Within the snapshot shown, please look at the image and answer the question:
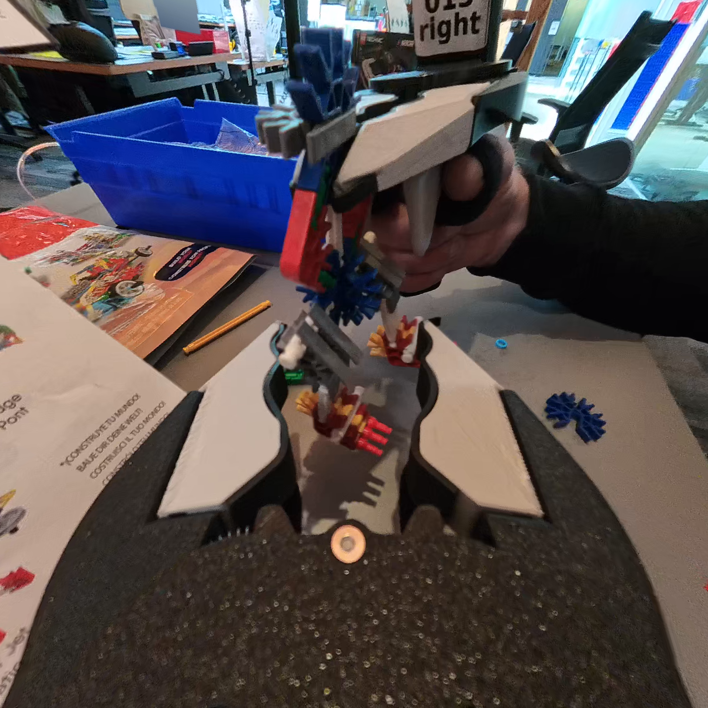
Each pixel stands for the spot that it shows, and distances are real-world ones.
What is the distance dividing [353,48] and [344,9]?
14.043ft

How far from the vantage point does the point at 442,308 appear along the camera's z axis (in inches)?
11.73

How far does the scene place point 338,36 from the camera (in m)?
0.074

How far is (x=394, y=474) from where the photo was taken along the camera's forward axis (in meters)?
0.184

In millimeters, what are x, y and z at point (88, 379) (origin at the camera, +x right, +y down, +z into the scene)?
(-79, 8, 88)

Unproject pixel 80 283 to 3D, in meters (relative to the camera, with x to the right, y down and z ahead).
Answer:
(-0.261, -0.067, 0.283)

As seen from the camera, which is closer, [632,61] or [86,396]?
[86,396]

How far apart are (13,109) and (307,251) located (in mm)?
4126

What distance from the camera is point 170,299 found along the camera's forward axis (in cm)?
24.8

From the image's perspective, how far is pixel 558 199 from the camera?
0.234 metres

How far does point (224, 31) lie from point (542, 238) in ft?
9.714

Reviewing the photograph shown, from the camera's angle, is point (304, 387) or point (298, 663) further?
point (304, 387)

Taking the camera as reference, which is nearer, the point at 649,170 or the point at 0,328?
the point at 0,328

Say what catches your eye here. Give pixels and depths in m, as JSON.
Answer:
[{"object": "yellow rod", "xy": [226, 327], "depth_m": 0.255}, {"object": "grey table", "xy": [627, 391], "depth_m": 0.237}, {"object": "printed sheet", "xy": [76, 402], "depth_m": 0.084}, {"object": "blue bin", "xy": [172, 184], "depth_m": 0.310}, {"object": "blue connector", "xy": [574, 417], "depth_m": 0.215}, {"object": "toy model", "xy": [348, 287], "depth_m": 0.114}]

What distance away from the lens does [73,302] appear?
0.267 metres

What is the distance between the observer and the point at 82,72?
149.1cm

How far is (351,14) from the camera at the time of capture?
415.7 centimetres

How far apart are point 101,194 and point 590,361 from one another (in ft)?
1.767
